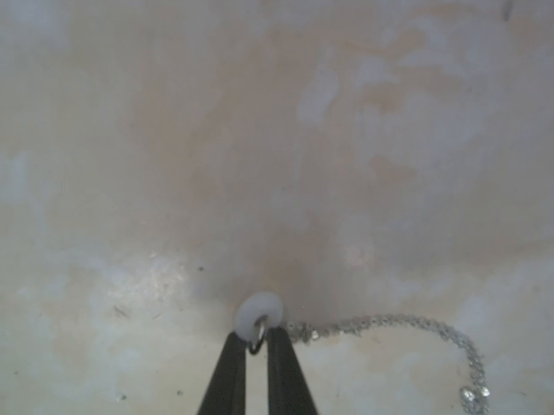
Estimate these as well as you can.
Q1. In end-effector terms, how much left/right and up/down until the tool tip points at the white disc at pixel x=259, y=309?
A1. Right: 0.1 cm and up: 0.6 cm

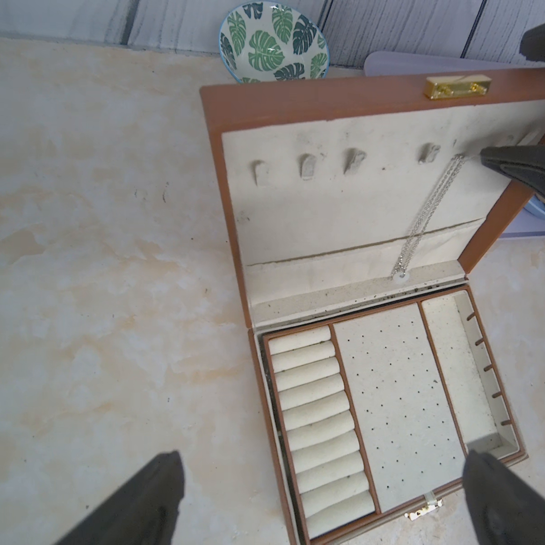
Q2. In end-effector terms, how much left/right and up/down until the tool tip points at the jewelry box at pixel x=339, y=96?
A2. Right: 1.1 cm and up: 9.8 cm

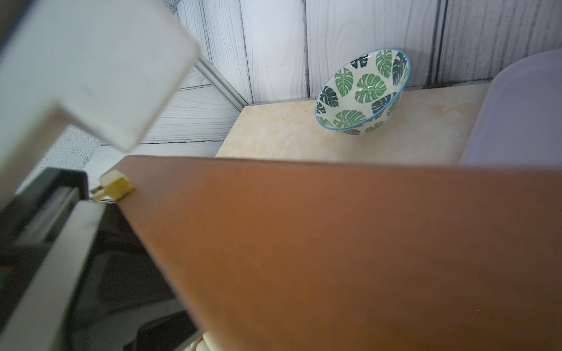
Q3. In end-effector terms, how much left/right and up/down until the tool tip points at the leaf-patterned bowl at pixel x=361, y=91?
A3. Right: 12.4 cm and up: 7.6 cm

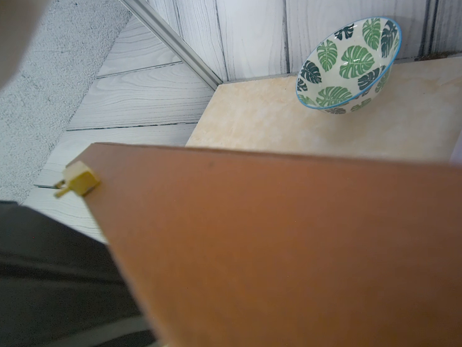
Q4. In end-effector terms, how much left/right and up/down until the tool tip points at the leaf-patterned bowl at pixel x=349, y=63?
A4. Right: 12.8 cm and up: 8.8 cm

